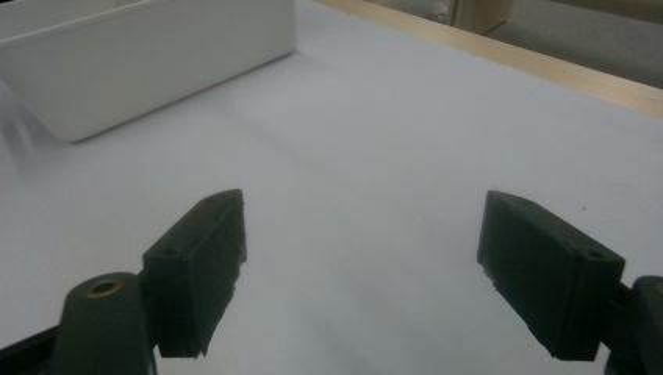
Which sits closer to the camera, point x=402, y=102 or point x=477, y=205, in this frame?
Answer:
point x=477, y=205
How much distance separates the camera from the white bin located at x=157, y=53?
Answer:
11.9 in
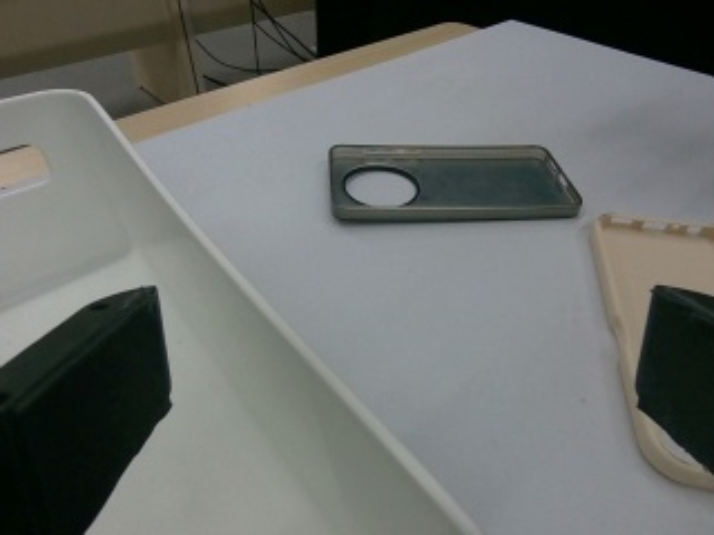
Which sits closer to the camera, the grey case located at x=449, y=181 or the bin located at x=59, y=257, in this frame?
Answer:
the bin
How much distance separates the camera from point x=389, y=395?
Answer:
8.6 in
